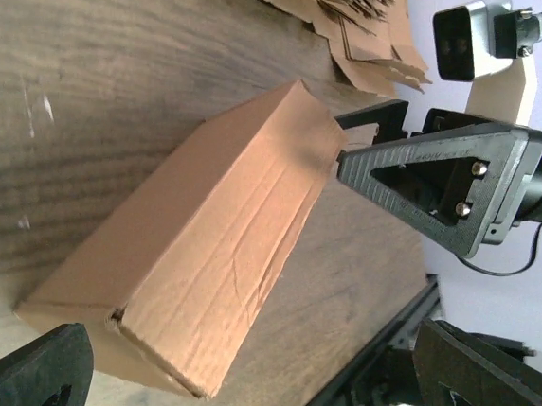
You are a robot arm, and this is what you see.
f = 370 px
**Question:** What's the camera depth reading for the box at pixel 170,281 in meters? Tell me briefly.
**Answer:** The depth at the box at pixel 170,281 is 0.136 m.

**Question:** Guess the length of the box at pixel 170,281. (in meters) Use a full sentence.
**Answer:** The actual length of the box at pixel 170,281 is close to 0.194 m.

